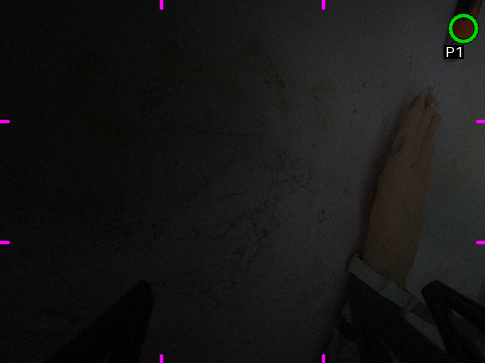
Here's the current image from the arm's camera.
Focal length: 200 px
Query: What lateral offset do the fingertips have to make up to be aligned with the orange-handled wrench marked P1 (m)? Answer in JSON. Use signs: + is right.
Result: {"right_m": 0.245}
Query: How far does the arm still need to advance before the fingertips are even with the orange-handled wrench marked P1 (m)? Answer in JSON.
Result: {"result_m": 0.217}
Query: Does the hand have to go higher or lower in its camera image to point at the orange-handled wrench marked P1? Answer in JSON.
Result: {"result": "up"}
